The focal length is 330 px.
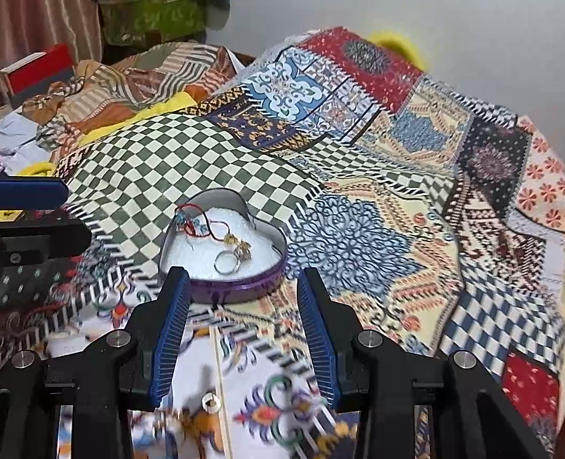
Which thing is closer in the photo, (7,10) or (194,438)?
(194,438)

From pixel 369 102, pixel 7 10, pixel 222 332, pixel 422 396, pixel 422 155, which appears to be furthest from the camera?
pixel 7 10

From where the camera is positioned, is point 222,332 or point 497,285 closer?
point 222,332

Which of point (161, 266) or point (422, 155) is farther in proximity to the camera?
point (422, 155)

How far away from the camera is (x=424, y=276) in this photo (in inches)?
9.87

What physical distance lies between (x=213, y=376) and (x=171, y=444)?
0.173ft

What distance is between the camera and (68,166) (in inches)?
13.89

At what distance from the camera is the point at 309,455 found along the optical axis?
0.515 ft

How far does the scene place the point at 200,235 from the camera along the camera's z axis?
26.6 cm

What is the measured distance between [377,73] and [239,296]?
1.885 ft

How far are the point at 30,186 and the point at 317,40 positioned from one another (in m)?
0.637

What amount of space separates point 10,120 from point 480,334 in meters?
1.046

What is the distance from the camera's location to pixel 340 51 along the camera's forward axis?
60.1 cm

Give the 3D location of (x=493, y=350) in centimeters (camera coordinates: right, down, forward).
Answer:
(19.9, 11.6, 24.3)

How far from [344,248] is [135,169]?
0.732ft

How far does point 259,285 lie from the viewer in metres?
0.240

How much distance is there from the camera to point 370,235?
11.84 inches

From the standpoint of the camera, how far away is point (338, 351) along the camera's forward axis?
0.081 m

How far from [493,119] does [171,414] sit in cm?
73.5

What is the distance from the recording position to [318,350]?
0.298 ft

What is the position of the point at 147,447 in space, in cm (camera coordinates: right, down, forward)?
(-7.1, 12.8, 14.5)

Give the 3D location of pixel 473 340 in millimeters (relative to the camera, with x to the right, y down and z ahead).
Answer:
(172, 101, 244)

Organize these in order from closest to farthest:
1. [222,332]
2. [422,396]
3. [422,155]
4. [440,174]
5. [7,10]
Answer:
[422,396], [222,332], [440,174], [422,155], [7,10]
